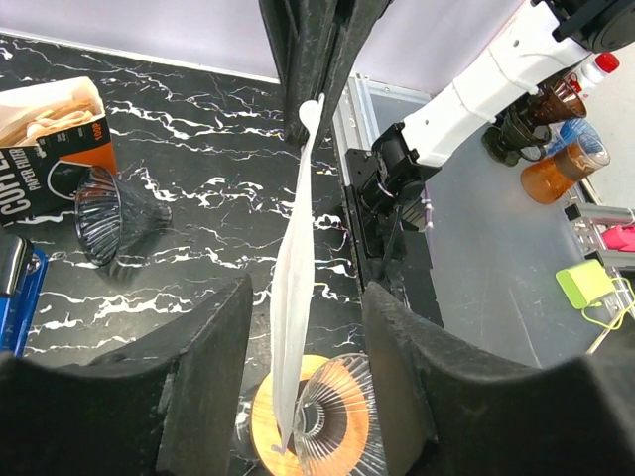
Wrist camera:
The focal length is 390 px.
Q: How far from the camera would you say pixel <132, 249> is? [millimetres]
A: 468 millimetres.
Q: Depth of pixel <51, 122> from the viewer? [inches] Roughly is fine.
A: 15 inches.
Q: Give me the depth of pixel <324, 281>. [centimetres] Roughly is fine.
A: 54 centimetres.
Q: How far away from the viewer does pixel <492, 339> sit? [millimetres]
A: 591 millimetres.
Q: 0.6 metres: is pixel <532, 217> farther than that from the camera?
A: Yep.
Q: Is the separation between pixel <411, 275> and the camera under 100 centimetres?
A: Yep.
